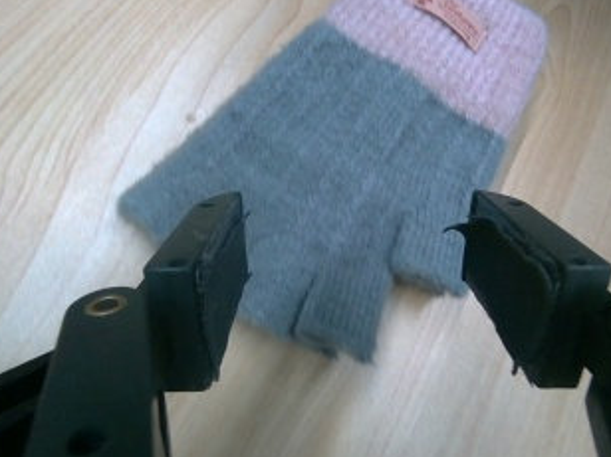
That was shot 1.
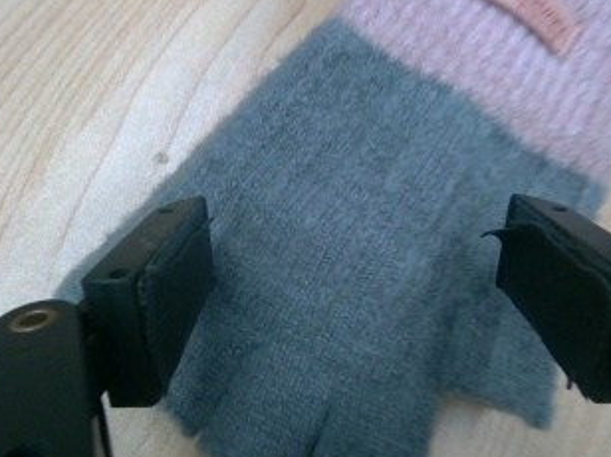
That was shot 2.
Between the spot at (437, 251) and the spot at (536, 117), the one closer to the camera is the spot at (437, 251).
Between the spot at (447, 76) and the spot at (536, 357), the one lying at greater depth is the spot at (447, 76).
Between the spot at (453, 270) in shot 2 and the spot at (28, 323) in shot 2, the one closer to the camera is the spot at (28, 323) in shot 2.
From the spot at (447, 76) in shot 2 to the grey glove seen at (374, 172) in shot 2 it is forty-four millimetres.
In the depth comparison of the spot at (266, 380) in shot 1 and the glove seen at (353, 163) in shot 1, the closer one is the spot at (266, 380) in shot 1.
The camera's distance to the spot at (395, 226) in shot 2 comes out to one hundred ten millimetres.
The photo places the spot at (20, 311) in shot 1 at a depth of one hundred forty-four millimetres.
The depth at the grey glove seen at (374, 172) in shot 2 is one hundred sixteen millimetres.
